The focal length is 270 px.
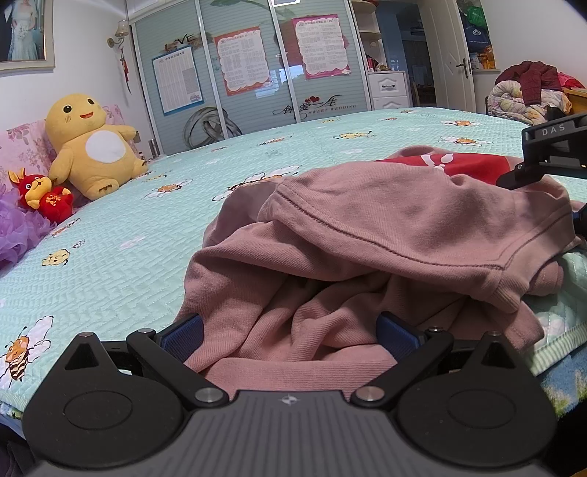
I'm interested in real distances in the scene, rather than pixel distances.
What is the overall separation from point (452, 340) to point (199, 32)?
9.134 ft

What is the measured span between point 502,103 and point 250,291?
6.451ft

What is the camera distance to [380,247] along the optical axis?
124mm

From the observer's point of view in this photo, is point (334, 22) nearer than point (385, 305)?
No

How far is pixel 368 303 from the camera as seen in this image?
14.0cm

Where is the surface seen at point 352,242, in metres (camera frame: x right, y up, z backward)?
(0.030, 0.003, -0.128)

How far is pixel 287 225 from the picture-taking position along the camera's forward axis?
139 mm

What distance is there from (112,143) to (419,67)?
15.695ft

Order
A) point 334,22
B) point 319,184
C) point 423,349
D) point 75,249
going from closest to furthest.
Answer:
point 423,349, point 319,184, point 75,249, point 334,22

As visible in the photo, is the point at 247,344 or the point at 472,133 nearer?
the point at 247,344

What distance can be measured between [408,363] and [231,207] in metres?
0.148

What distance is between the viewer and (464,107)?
6.885 feet

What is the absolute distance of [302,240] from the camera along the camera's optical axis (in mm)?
140

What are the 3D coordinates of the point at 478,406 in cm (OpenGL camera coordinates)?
(4.6, -3.9, -4.6)

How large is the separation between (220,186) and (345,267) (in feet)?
1.546

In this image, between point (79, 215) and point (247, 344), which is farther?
point (79, 215)

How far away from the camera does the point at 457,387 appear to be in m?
0.055

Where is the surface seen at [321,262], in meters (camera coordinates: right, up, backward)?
(0.017, -0.007, -0.139)

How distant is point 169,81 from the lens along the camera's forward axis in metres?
2.017

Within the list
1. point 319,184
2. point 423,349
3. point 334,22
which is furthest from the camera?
point 334,22

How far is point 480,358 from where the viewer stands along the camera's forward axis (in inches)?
2.61

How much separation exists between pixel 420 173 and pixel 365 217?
49 millimetres

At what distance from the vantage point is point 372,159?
50.1 cm
